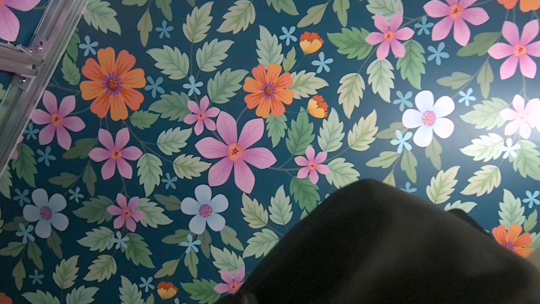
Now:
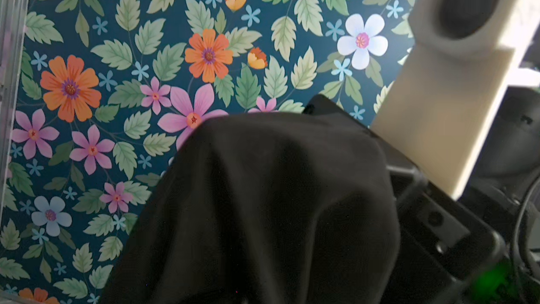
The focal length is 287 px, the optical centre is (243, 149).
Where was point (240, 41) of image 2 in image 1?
[305, 84]
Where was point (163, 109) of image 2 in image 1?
[206, 131]
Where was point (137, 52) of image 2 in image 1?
[195, 67]
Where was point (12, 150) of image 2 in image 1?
[27, 130]
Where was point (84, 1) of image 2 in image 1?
[154, 1]
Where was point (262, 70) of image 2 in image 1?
[320, 120]
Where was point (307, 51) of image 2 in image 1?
[371, 113]
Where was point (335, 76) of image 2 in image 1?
[394, 146]
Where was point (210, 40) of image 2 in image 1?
[274, 76]
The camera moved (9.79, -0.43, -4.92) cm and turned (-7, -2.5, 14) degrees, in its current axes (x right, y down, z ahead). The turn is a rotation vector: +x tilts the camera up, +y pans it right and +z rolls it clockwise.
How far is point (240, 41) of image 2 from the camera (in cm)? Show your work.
In image 1: (305, 84)
Lens distortion: small, but non-square pixels can throw off triangulation
Estimated depth ≈ 52.7 cm
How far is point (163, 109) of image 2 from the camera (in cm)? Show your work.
In image 1: (206, 131)
Lens distortion: small
Without the rotation = (206, 131) rotated by (7, 2.5, -14) degrees = (211, 104)
Disparity in x = 211 − 163 = 48 px
Pixels from centre = 211 − 243 = -32 px
Depth = (focal length × move right − pixels from centre × move ahead) / disparity = (287 × 9.79 − (-32) × (-4.92)) / 48 = (2809.73 − 157.44) / 48 = 2652.29 / 48 = 55.3 cm
